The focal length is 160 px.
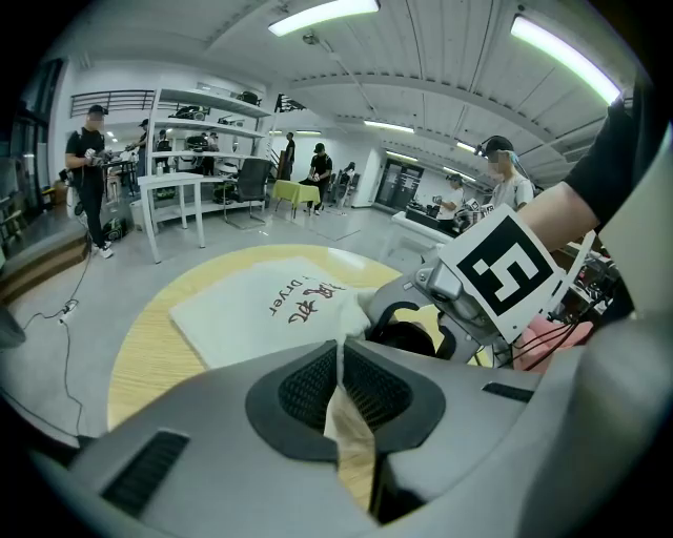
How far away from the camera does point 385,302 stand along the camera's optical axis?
0.520 ft

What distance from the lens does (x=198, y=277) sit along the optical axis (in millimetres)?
217

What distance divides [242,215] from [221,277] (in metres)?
2.786

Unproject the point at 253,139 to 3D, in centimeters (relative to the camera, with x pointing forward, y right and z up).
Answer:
(243.8, -161.8, 247.9)

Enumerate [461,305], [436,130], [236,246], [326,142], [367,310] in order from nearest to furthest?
[461,305] < [367,310] < [236,246] < [436,130] < [326,142]

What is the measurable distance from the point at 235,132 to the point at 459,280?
331.5 centimetres

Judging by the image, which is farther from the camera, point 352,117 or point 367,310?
point 352,117

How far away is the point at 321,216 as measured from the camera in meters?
3.505

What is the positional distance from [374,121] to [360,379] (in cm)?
501.6

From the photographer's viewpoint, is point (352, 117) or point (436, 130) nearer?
point (436, 130)

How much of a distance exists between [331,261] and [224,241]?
189.4 cm

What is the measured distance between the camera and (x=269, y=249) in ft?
1.164

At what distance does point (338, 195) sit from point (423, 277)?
5246 millimetres

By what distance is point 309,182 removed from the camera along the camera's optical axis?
122.46 inches

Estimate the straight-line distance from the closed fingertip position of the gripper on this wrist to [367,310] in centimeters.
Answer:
6.4

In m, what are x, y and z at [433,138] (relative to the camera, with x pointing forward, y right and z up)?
(2.883, 2.373, 3.083)

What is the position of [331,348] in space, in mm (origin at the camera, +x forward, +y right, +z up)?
(95, -3, -54)

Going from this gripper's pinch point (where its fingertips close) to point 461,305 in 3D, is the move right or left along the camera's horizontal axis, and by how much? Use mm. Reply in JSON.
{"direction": "right", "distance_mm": 93}

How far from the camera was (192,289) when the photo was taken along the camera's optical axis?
19.5 centimetres

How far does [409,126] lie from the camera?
116.46 inches

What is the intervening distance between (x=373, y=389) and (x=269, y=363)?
0.188 feet

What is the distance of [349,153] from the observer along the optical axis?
4.664 m

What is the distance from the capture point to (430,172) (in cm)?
453.8

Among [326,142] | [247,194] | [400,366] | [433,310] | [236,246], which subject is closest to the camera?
[400,366]

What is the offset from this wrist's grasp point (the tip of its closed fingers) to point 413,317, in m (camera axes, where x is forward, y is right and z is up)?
(0.178, 0.146, -0.053)

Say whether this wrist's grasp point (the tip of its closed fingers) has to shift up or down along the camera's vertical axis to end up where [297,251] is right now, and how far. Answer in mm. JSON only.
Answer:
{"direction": "up", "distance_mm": 85}

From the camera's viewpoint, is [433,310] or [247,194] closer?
[433,310]
